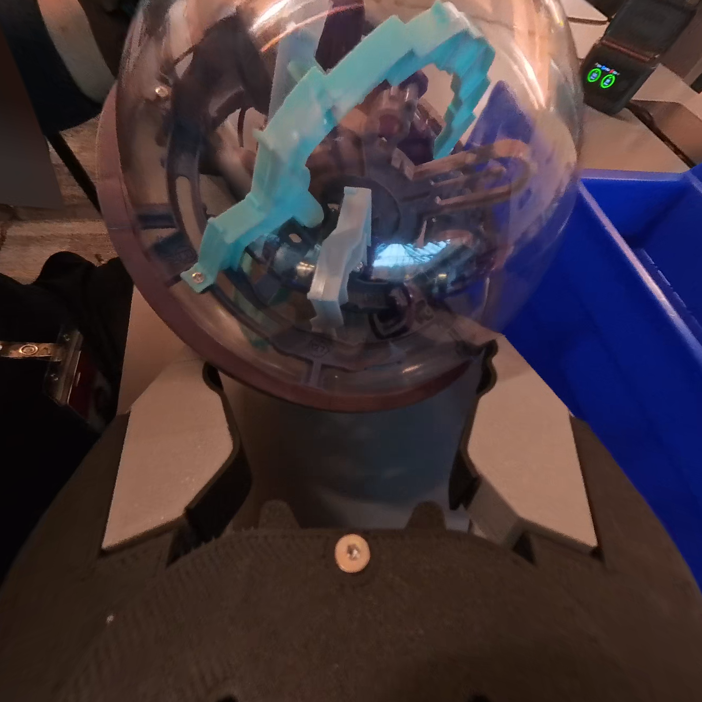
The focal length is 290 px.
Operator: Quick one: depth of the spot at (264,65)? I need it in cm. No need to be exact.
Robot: 6 centimeters.
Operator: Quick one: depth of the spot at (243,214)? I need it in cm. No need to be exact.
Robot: 7 centimeters.
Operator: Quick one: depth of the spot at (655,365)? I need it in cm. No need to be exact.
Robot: 10 centimeters.
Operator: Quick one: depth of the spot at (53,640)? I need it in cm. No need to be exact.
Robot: 4 centimeters.
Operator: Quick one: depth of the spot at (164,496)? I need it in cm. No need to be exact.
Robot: 6 centimeters.
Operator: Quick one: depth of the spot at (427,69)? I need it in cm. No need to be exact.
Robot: 6 centimeters.
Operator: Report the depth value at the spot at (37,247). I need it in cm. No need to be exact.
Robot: 106 centimeters.
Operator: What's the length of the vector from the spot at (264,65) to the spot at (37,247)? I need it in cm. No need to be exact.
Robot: 152 centimeters.
